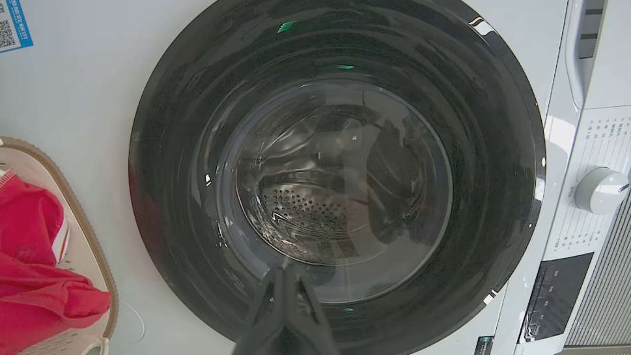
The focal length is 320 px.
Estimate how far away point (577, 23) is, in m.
0.270
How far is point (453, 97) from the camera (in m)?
0.300
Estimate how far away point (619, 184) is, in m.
0.339
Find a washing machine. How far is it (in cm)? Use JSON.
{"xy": [376, 137], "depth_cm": 36.2}
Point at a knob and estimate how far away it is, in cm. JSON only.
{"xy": [602, 186], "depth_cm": 34.0}
